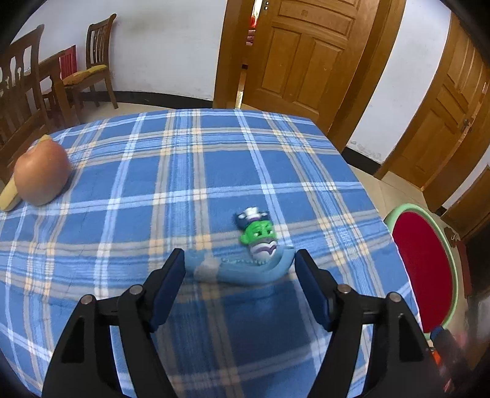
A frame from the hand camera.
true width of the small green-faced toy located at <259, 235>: 1.1 in
